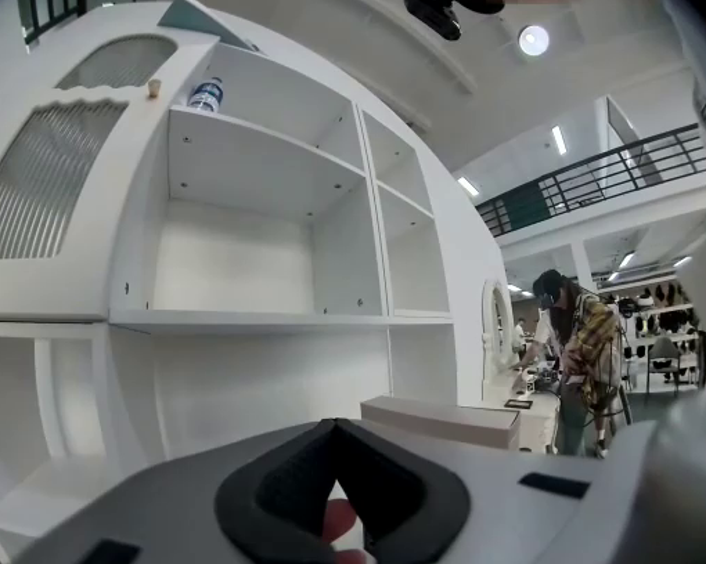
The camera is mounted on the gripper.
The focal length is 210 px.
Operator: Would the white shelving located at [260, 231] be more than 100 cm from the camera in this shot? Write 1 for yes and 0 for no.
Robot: 0
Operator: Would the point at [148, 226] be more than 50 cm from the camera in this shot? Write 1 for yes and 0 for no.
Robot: 0
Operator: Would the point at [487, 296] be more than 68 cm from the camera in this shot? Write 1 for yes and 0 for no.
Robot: 1
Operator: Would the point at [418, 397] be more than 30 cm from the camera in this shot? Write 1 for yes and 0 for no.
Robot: 1
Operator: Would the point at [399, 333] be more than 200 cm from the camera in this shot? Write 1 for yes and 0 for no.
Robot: 0
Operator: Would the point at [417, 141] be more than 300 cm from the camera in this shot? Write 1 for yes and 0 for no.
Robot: 0
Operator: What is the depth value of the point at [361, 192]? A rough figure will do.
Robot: About 45 cm.
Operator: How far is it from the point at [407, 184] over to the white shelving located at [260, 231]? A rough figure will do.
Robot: About 52 cm.
